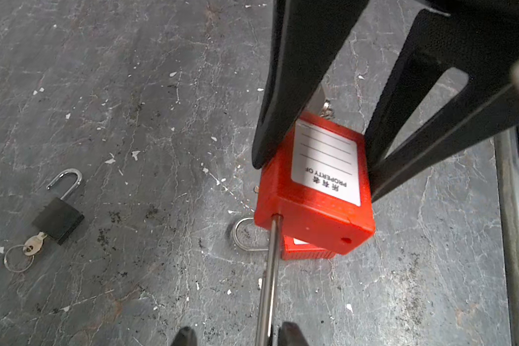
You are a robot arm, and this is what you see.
i wonder if the red padlock @ column 315, row 184 is wider than 2 cm -> yep
Who's closer to the camera, the small black padlock @ column 61, row 217 or the red padlock @ column 315, row 184? Tell me briefly. -> That would be the red padlock.
